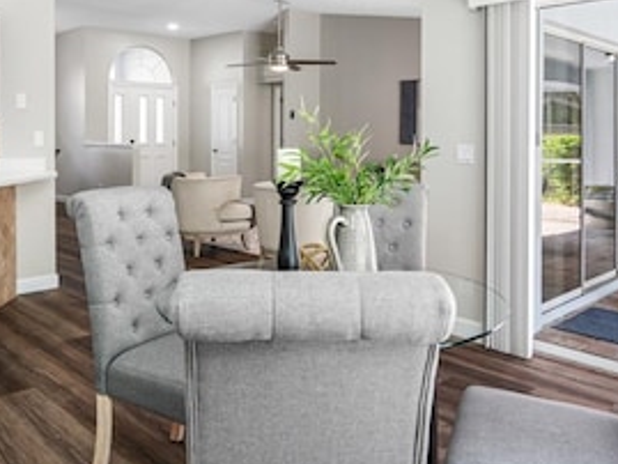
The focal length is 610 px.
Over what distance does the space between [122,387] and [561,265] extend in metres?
3.50

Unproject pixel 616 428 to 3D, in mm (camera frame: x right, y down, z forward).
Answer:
(818, 506, 1777)

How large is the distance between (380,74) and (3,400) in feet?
21.3

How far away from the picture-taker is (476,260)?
13.2ft

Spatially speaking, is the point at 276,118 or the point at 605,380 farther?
the point at 276,118

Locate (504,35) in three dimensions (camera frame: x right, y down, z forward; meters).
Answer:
(1.17, -1.19, 3.59)

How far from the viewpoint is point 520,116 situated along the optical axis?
3652 millimetres

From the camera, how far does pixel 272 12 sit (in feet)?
25.3

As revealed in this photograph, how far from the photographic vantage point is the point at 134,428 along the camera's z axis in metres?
2.72

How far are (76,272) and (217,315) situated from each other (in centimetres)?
456

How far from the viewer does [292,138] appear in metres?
8.53

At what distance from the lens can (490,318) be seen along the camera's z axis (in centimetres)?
222

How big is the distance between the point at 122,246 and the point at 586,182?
375 centimetres

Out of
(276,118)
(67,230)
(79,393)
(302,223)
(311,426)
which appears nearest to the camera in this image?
(311,426)

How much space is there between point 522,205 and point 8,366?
3.00 m

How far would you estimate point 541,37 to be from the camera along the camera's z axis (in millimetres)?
3725

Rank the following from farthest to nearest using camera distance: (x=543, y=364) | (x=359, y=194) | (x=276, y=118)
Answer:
(x=276, y=118), (x=543, y=364), (x=359, y=194)

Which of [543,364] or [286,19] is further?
[286,19]

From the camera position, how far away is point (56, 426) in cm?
271

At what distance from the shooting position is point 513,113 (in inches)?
144

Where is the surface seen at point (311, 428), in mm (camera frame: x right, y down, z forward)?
(1, 357, 1222)

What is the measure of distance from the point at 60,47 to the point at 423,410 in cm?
967

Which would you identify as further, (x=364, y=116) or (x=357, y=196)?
(x=364, y=116)
